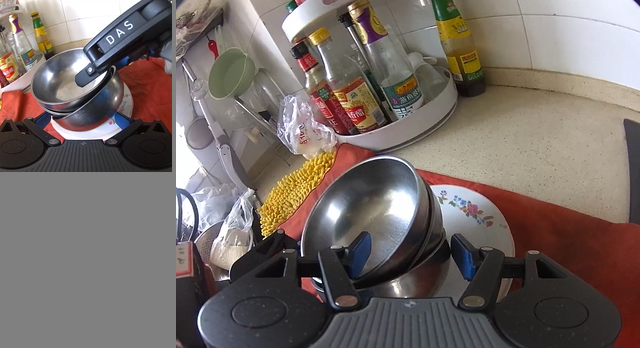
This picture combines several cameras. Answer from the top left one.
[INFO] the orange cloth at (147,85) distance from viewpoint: 23.5 centimetres
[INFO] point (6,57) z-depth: 23.7 centimetres
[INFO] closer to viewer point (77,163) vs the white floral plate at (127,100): Point (77,163)
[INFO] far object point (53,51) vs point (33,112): Point (53,51)
